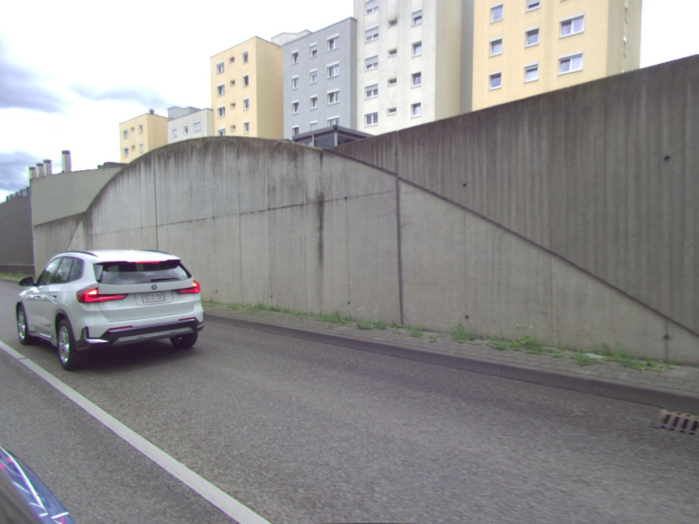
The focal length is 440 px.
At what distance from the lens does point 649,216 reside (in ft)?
15.8

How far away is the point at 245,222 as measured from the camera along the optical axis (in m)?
10.8

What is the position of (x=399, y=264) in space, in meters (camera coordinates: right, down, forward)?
(0.87, 0.04, 7.41)

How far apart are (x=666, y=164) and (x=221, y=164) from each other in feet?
31.9

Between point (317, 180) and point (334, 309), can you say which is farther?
point (317, 180)

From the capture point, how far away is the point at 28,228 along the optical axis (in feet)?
102

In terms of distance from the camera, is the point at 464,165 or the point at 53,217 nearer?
the point at 464,165

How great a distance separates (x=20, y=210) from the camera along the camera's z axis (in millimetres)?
33732

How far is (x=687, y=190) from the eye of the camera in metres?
4.53

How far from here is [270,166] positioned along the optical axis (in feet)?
32.7

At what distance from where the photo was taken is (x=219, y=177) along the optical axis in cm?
1159

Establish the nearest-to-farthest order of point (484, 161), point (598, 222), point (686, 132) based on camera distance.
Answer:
1. point (686, 132)
2. point (598, 222)
3. point (484, 161)

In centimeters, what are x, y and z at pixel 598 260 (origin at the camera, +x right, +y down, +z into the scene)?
(305, -3, 520)

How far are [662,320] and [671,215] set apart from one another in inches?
44.8

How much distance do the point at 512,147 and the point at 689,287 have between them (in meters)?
2.67

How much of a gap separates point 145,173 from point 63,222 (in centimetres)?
1083

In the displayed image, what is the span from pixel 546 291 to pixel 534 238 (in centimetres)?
70

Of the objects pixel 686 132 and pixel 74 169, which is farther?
pixel 74 169

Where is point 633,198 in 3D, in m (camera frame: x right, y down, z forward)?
(3.30, -0.72, 4.90)

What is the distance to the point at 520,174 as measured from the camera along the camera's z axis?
19.2 feet

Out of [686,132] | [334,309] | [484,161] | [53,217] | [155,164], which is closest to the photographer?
[686,132]

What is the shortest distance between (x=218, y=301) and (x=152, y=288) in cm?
102

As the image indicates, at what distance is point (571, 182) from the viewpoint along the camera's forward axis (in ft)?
17.6
